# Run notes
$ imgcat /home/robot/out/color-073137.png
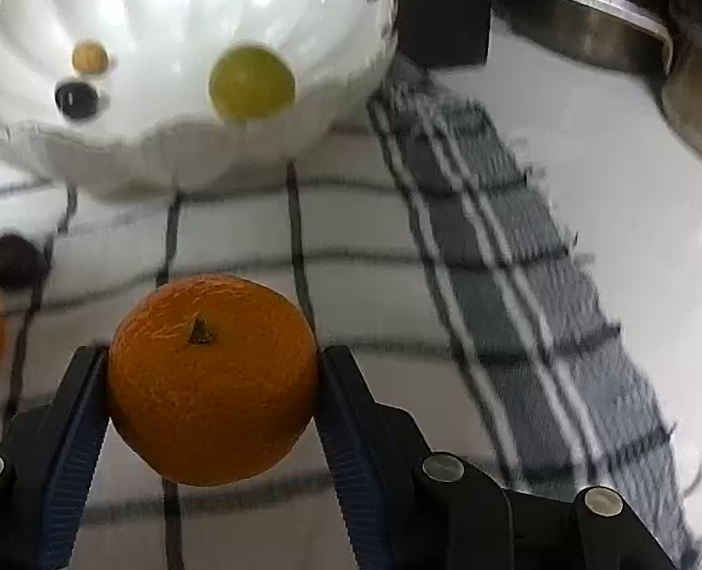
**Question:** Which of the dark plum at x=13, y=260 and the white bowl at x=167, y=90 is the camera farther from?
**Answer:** the white bowl

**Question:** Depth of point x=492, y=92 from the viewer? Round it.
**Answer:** approx. 38 cm

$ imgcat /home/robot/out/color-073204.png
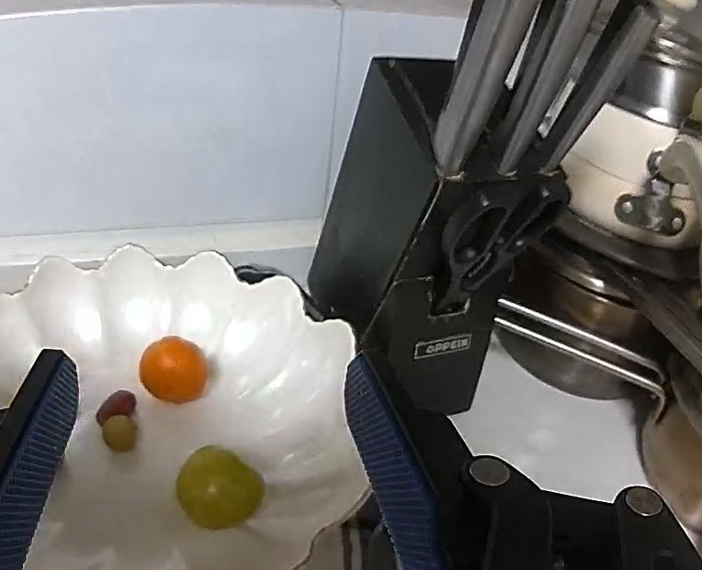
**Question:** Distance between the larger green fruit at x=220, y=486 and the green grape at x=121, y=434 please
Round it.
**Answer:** approx. 9 cm

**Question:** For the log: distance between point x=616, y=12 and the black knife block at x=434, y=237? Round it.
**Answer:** approx. 15 cm

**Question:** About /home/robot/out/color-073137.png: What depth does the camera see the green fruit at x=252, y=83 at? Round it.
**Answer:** approx. 28 cm

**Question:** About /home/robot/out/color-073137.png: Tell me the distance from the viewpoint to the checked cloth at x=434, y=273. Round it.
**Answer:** approx. 26 cm

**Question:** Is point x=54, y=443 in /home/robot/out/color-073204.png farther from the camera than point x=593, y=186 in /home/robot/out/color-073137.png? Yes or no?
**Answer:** no

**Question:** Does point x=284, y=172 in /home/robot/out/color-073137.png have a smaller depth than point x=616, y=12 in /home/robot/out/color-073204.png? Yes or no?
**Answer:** no

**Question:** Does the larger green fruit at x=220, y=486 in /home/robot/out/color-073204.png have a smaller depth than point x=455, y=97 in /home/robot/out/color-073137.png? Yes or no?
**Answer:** yes

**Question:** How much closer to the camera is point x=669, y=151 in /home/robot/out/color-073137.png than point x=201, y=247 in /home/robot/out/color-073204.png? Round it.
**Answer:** 11 cm

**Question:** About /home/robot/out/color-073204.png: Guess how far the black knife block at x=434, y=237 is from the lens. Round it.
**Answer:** approx. 30 cm

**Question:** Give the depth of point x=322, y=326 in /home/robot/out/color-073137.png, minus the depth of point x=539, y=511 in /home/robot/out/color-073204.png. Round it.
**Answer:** 16 cm

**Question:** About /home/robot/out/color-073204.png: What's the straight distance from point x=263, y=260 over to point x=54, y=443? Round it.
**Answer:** approx. 40 cm

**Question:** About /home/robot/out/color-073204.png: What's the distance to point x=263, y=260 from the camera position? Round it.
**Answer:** approx. 49 cm

